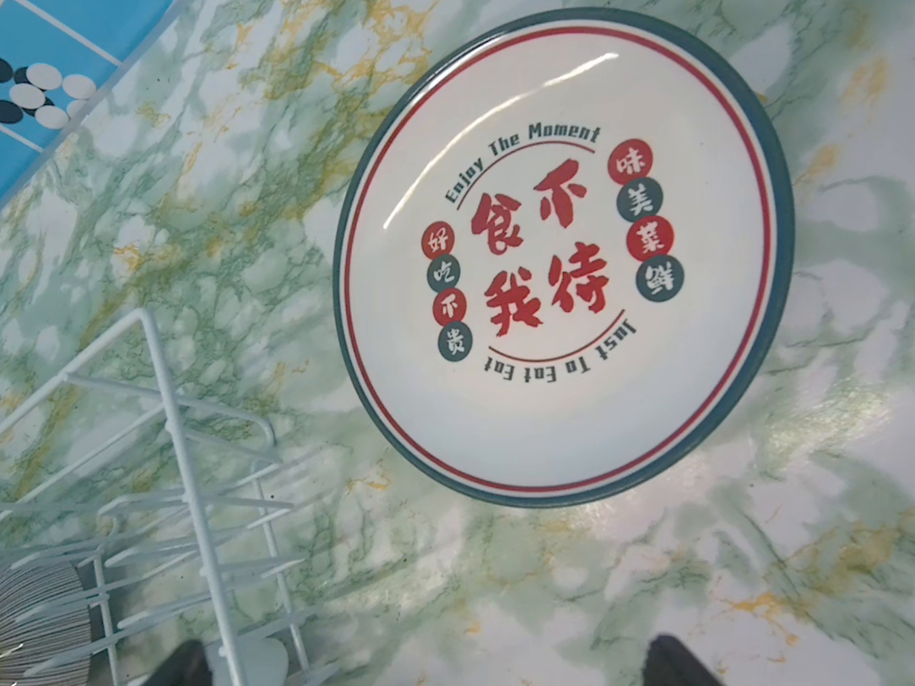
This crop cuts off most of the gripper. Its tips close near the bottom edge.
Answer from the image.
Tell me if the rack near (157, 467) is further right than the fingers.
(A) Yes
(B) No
B
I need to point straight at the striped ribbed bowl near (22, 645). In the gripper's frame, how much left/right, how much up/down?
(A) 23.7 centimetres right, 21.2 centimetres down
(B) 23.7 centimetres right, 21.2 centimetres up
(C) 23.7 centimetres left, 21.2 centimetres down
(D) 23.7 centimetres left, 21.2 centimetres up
C
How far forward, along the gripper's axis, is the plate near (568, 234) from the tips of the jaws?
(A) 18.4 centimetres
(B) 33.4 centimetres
A
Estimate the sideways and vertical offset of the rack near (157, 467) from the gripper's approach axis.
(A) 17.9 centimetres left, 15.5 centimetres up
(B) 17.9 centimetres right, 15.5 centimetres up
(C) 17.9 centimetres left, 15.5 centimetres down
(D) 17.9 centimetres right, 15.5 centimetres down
C
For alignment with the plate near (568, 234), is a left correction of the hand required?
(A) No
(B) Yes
A
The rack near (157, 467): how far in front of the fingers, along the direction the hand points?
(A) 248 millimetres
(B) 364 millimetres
A
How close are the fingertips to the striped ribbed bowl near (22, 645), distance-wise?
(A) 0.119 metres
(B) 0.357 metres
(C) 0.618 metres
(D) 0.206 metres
B
